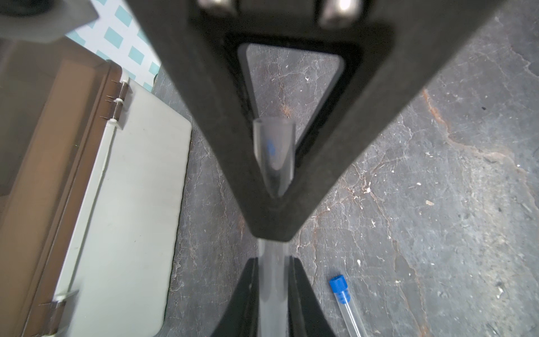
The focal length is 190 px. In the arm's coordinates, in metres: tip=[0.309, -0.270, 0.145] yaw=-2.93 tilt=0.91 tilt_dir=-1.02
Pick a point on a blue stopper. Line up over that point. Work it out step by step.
Blue stopper: at (337, 282)
Where the gripper would land: (321, 254)
Error right in the picture ≈ 0.016 m
Error up in the picture ≈ -0.023 m
Picture right, in the arm's axes = (cos(yaw), sin(yaw)) = (cos(-2.93), sin(-2.93)) = (-0.978, -0.210)
Picture up, in the arm's axes = (-sin(yaw), cos(yaw)) = (0.210, -0.978)
Move = error right × picture right + error up × picture up = 0.016 × (-0.978, -0.210) + (-0.023) × (0.210, -0.978) = (-0.020, 0.019) m
New position = tip + move = (0.309, -0.270) + (-0.020, 0.019) = (0.289, -0.251) m
Length of the move = √((-0.020)² + 0.019²) = 0.028 m
Lined up before the move (within 0.02 m)? 0.028 ≥ 0.02, so no
